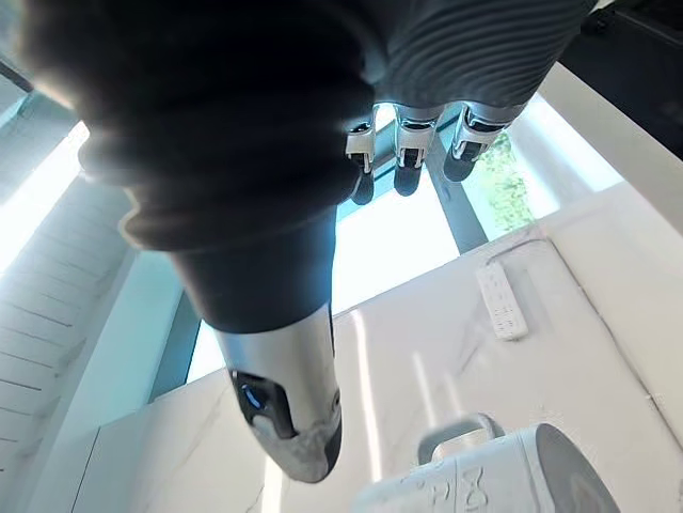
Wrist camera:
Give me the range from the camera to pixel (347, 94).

It's 5.6 centimetres away.

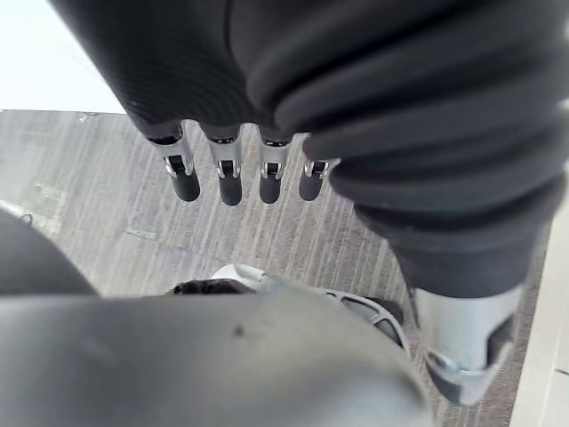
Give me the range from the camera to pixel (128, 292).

It's 71.4 centimetres away.

